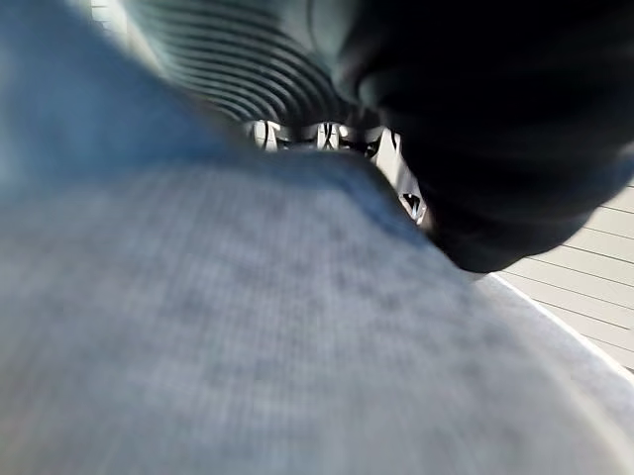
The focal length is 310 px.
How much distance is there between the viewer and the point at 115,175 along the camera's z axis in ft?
0.28

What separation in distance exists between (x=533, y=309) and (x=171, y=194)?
107mm

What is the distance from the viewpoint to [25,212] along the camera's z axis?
73 mm

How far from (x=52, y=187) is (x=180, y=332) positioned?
5.3 centimetres

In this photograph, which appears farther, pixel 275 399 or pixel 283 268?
pixel 283 268

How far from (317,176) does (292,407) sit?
71 millimetres

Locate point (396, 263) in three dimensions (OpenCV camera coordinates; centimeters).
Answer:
(2.1, 0.2, 8.8)

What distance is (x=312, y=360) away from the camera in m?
0.07

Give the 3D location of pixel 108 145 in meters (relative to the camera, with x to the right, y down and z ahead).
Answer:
(-0.059, -0.030, 0.085)

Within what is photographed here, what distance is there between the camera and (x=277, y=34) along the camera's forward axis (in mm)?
87

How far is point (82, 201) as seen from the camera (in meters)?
0.08

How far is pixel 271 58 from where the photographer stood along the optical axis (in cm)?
9.2

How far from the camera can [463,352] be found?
0.242 feet

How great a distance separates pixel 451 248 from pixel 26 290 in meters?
0.10

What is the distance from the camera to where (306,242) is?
0.282ft

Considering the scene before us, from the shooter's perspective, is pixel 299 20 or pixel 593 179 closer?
pixel 593 179

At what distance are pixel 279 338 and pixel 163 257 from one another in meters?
0.03

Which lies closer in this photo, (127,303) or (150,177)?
(127,303)

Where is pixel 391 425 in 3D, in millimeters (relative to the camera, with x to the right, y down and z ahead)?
(13, 32, 59)

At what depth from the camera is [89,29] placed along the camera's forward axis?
0.08 meters

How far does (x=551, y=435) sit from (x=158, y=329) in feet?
0.28
